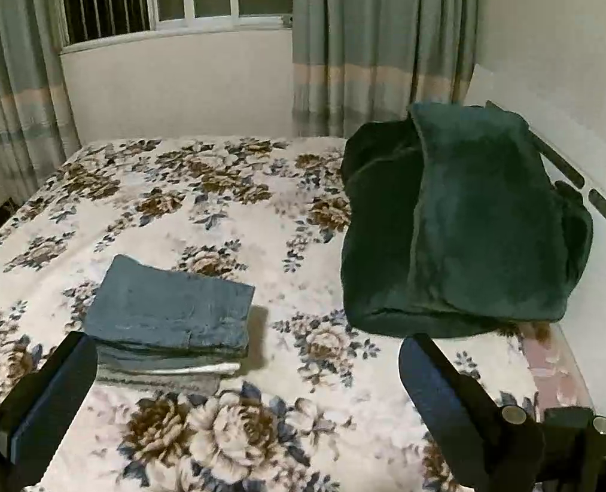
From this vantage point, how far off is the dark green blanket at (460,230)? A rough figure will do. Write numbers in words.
thirty inches
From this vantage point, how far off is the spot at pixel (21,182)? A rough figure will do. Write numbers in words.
seventy-three inches
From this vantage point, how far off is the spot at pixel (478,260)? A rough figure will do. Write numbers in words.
twenty-nine inches
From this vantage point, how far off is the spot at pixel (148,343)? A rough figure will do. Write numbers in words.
twenty-four inches
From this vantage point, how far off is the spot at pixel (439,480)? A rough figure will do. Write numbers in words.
twenty-two inches
